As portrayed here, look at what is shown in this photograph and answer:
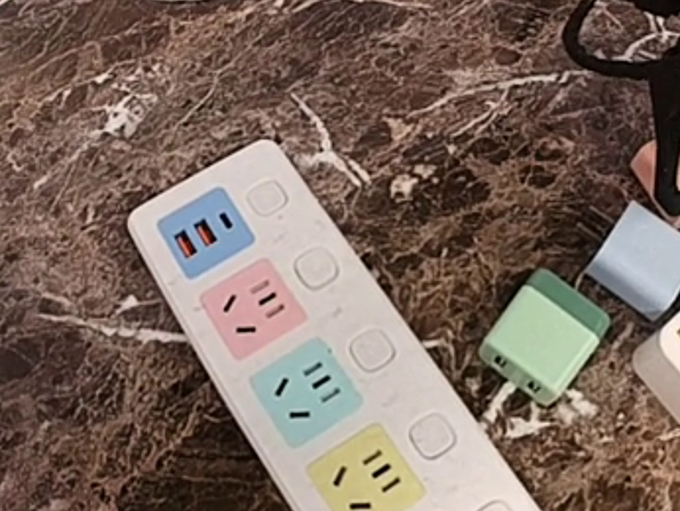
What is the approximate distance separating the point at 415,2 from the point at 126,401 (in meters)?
0.281

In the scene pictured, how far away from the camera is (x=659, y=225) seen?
29.4 cm

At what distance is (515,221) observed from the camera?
1.069ft

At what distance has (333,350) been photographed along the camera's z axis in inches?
10.48

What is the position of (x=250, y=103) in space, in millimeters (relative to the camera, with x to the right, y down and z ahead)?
(-49, -83, 360)

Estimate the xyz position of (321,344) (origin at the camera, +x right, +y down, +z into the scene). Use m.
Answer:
(-0.008, 0.036, 0.268)

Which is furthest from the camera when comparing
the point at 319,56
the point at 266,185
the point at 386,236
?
the point at 319,56

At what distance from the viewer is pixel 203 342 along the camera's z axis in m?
0.269

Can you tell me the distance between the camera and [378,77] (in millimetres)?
367

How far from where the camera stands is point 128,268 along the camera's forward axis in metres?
0.317

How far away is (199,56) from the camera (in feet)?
1.234

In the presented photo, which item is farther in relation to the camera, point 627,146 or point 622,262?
point 627,146

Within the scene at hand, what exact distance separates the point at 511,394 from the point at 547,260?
0.231 feet

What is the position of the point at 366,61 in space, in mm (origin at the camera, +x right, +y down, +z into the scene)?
(14, -110, 372)

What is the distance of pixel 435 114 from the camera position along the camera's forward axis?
355 mm

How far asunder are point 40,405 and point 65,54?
0.216 m

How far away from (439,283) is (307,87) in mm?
134

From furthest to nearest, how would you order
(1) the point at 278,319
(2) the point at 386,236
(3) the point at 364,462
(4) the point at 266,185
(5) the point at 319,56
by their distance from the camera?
(5) the point at 319,56
(2) the point at 386,236
(4) the point at 266,185
(1) the point at 278,319
(3) the point at 364,462

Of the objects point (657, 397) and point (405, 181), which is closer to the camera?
point (657, 397)

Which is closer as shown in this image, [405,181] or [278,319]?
[278,319]

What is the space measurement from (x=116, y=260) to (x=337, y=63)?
0.161 metres

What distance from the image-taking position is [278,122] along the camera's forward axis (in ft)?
1.160

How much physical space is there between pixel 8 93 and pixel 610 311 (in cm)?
35.9
